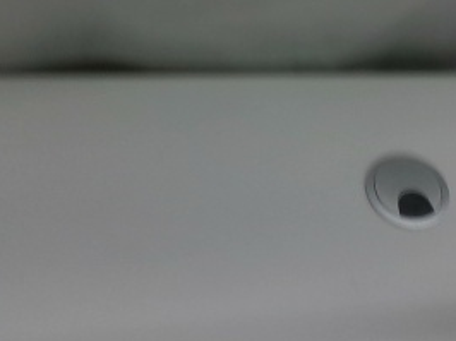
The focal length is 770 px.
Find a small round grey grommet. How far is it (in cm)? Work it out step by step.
Pixel: (405, 185)
Edges: (367, 179), (447, 205)
Size in the image = sqrt((447 - 367)**2 + (205 - 179)**2) = 84 px
Physical size ~ 5.5 cm
Distance from the camera = focal length * physical size / size in the image = 770 * 5.5 / 84 = 50.4 cm
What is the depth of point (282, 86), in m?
0.563
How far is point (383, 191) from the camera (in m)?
0.513
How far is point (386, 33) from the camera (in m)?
0.619
